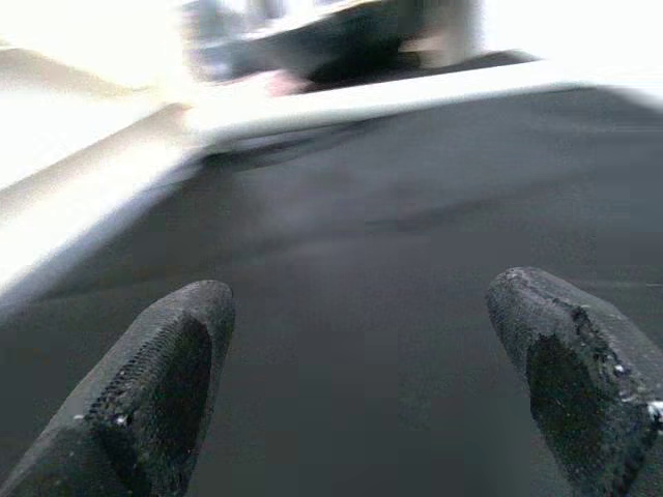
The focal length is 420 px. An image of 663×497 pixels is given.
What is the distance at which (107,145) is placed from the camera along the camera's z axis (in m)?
0.341

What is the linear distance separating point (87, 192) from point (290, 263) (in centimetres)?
18.8

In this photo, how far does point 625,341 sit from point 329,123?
406 millimetres

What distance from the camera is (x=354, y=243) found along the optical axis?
0.255 metres

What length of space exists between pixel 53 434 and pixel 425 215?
23.1 cm

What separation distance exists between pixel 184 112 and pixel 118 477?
1.362ft

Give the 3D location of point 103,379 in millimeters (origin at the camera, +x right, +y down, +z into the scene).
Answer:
(-34, 20, 63)

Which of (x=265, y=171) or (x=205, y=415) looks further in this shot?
(x=265, y=171)

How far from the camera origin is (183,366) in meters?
0.073

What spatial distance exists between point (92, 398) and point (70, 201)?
304mm

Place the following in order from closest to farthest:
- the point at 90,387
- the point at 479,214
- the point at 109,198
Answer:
1. the point at 90,387
2. the point at 479,214
3. the point at 109,198

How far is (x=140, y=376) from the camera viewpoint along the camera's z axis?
0.064 meters

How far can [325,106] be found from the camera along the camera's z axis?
431 millimetres

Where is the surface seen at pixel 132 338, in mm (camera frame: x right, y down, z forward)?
(-34, 16, 71)

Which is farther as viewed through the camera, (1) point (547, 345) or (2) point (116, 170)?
(2) point (116, 170)

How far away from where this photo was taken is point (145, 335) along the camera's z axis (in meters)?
0.071

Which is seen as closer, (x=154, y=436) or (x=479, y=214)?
(x=154, y=436)

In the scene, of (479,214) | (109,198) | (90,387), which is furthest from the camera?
(109,198)

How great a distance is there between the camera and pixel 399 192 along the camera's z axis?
299 mm

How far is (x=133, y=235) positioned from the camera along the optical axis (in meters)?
0.345

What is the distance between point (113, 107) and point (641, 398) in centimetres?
38.7

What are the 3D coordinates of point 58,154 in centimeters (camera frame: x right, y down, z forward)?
(-19.7, -6.5, 30.2)

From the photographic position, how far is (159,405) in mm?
66
